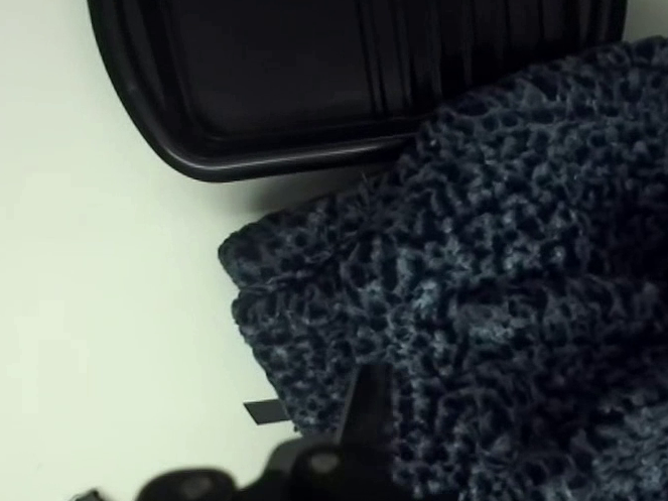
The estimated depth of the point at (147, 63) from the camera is 401 mm.
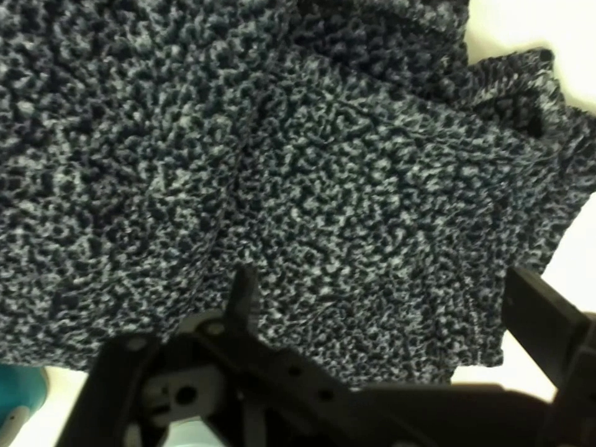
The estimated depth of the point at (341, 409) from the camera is 82 mm.
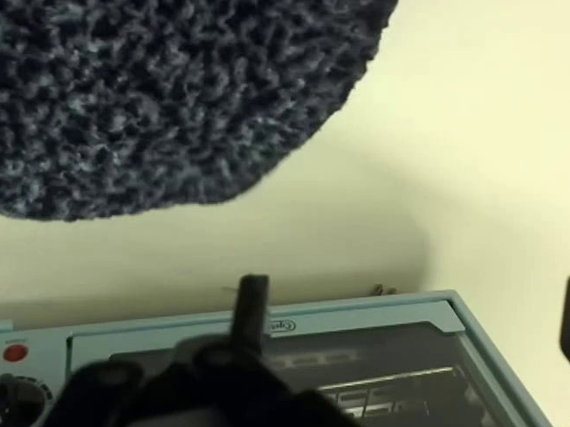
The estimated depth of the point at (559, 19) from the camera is 376 mm.
